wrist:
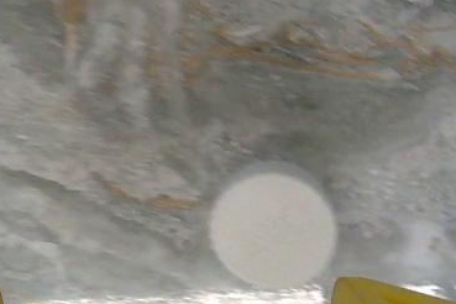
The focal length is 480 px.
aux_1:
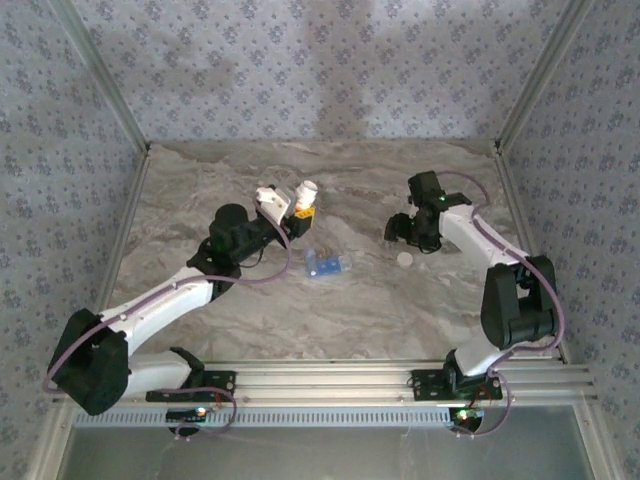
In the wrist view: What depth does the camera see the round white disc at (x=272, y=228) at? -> About 0.157 metres.
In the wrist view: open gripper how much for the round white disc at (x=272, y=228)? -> About 0.042 metres.
